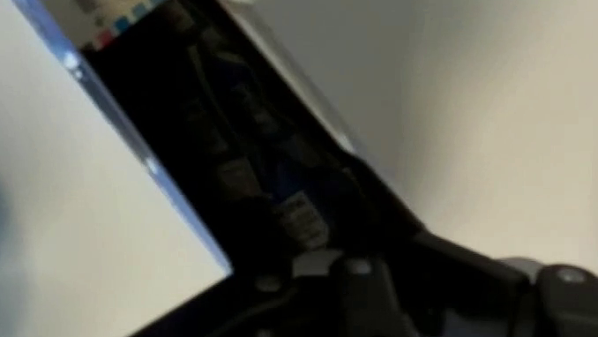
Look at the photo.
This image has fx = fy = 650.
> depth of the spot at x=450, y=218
Around 12.9in.
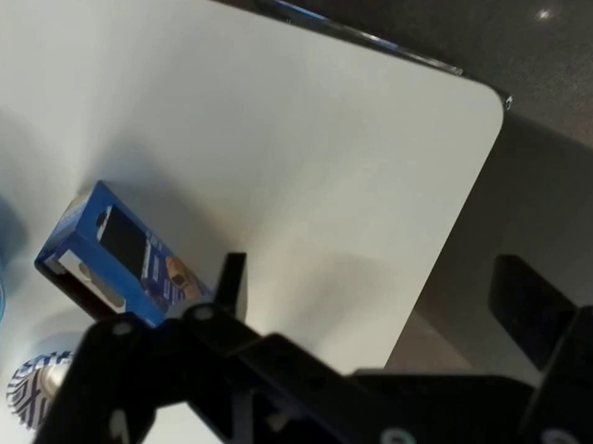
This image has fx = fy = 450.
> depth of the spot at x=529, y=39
Around 48.1in.
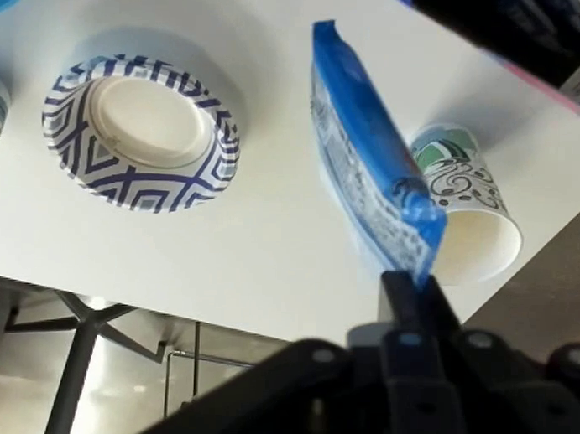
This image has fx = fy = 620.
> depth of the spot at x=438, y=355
Around 4.7in.
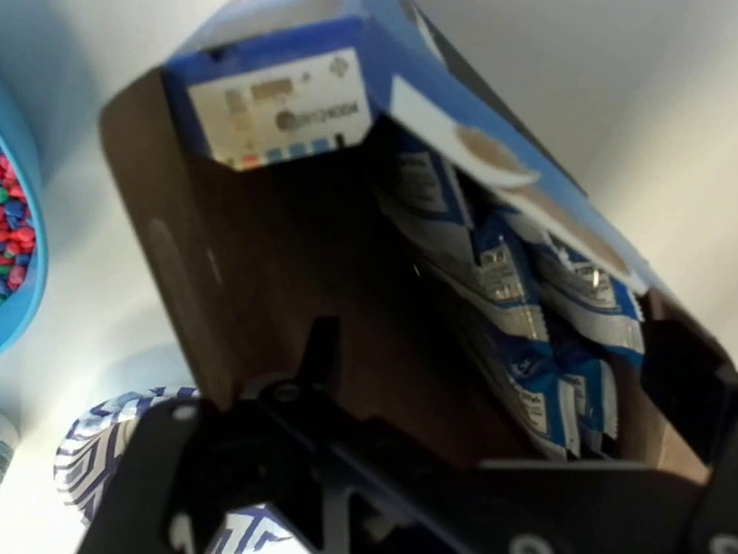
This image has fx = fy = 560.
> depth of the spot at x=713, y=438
Around 5.0in.
